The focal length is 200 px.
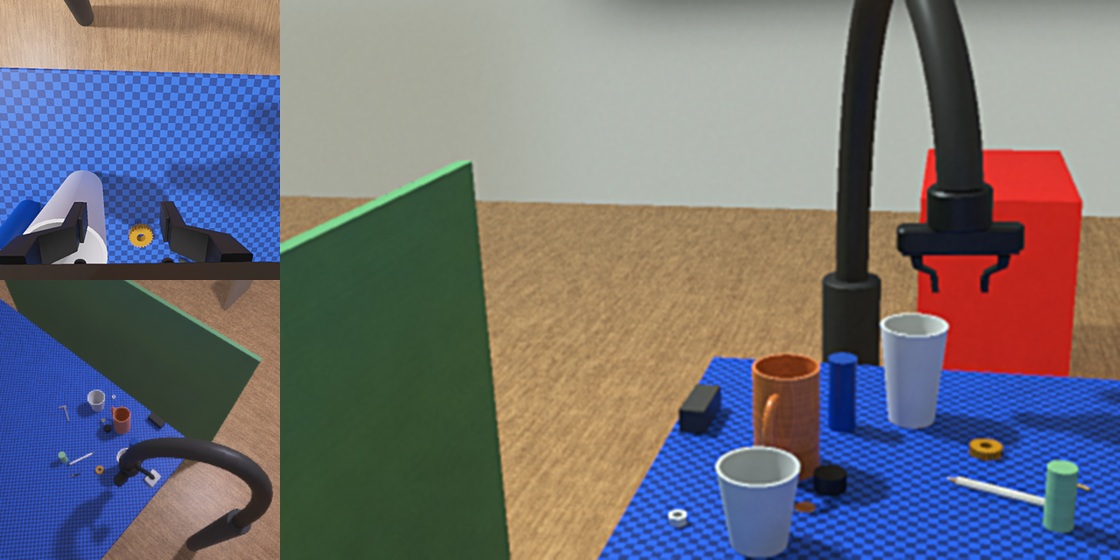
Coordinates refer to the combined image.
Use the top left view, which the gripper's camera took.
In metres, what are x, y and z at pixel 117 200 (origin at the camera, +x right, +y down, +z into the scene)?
(-0.031, 0.083, 0.277)

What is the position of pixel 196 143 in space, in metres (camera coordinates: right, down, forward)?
(0.073, 0.004, 0.268)

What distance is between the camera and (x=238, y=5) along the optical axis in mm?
1034

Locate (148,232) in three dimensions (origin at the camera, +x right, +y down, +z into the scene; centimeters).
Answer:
(1.1, 13.0, 28.5)

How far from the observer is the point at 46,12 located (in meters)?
0.94

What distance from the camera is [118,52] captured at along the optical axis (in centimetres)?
102.2

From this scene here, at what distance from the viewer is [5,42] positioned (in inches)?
37.21

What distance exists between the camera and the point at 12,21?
92.6 cm

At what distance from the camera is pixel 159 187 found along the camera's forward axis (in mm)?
279

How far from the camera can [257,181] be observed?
0.29 metres

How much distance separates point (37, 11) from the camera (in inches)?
36.56

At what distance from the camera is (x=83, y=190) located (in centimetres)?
20.2

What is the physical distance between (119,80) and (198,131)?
0.382 feet

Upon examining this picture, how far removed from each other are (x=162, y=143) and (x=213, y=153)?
0.07m
